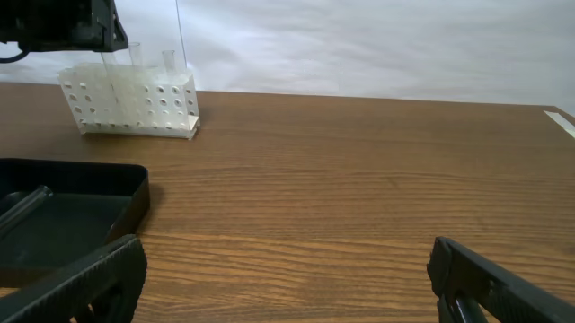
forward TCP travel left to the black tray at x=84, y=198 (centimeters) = 17.2
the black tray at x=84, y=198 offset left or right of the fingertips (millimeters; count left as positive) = 242
